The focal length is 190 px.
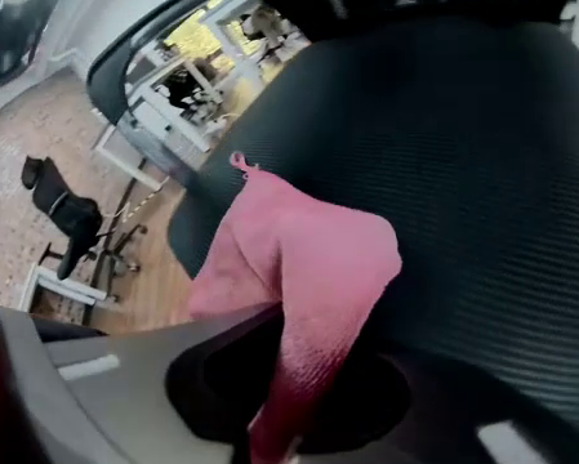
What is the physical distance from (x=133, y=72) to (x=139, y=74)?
6.9 centimetres

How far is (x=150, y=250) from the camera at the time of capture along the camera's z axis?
1265 millimetres

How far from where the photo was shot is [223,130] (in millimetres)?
1482

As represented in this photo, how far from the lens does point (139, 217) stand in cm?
169.7

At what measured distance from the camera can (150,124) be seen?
268.3 cm

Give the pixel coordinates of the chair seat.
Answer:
(499, 170)

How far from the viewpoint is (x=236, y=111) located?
1577mm

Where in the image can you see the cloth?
(306, 261)

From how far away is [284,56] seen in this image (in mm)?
1534

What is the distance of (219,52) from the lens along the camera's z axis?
223.0cm

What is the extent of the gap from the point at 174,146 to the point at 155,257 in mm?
1717

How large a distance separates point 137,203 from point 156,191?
1.816 feet

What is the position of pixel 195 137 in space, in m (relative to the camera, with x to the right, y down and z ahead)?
(-0.737, -0.717, 1.315)

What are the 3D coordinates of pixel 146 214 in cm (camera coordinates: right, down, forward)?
(-136.0, -13.6, 161.8)

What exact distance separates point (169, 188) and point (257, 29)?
199.3cm

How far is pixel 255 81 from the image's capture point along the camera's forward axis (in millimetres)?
1020
